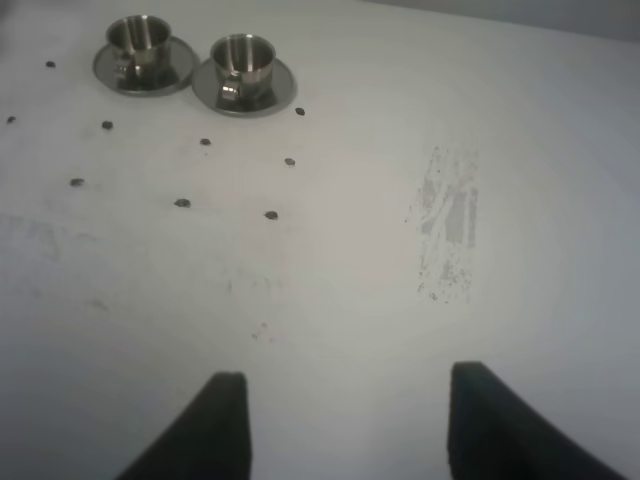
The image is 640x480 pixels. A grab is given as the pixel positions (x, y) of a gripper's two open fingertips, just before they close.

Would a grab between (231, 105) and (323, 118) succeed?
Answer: No

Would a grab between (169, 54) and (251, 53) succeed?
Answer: No

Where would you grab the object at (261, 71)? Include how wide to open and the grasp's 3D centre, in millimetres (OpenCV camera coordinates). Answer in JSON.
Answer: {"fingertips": [[201, 79], [285, 79]], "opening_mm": 80, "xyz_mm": [-74, -154, 583]}

